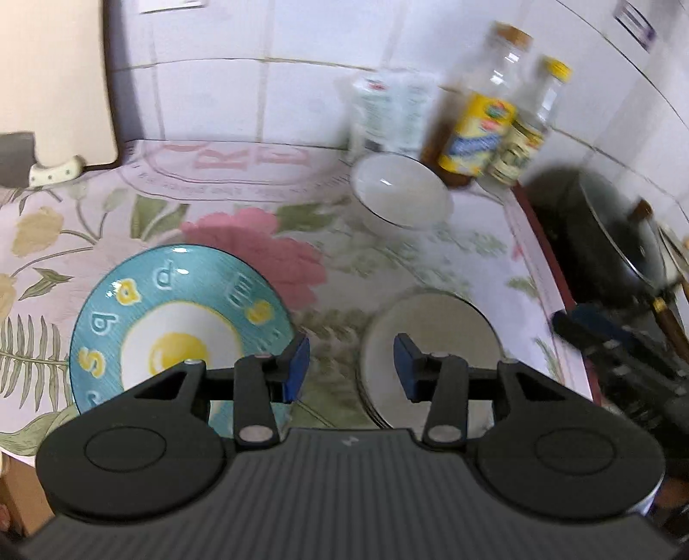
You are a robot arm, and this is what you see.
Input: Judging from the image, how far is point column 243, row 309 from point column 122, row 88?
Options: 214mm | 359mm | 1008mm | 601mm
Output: 359mm
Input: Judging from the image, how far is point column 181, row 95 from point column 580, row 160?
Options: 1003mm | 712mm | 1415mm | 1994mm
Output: 712mm
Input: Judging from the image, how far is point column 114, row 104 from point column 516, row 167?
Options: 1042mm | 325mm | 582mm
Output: 582mm
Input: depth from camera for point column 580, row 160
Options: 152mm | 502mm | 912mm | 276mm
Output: 502mm
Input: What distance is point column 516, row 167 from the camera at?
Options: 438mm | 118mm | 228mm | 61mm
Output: 438mm
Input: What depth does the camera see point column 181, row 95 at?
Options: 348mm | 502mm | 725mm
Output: 348mm
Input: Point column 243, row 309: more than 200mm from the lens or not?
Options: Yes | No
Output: Yes
